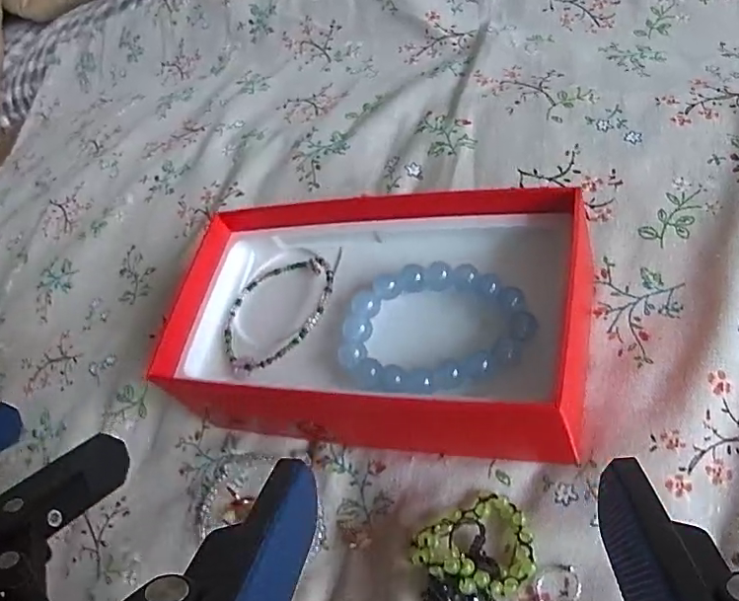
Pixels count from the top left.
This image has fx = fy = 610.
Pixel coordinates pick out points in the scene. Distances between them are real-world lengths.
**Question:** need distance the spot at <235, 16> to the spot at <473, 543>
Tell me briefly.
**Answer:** Straight-line distance, the spot at <235, 16> to the spot at <473, 543>: 50.8cm.

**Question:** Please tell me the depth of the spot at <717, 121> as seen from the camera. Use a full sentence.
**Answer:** In this image, the depth of the spot at <717, 121> is roughly 28.2cm.

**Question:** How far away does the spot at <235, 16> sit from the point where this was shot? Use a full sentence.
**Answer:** Relative to the camera, the spot at <235, 16> sits at a depth of 52.6cm.

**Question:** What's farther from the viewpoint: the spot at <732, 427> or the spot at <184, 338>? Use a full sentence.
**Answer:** Comparing the spot at <732, 427> with the spot at <184, 338>, the object at greater depth is the spot at <184, 338>.

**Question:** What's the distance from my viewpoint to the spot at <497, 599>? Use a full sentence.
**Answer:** The spot at <497, 599> is at a depth of 20.2cm.

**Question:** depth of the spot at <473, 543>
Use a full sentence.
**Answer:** Looking through the camera, the spot at <473, 543> is about 21.3cm away.

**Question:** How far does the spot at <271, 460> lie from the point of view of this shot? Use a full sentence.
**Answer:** Along the camera's viewing axis, the spot at <271, 460> is 27.6cm out.

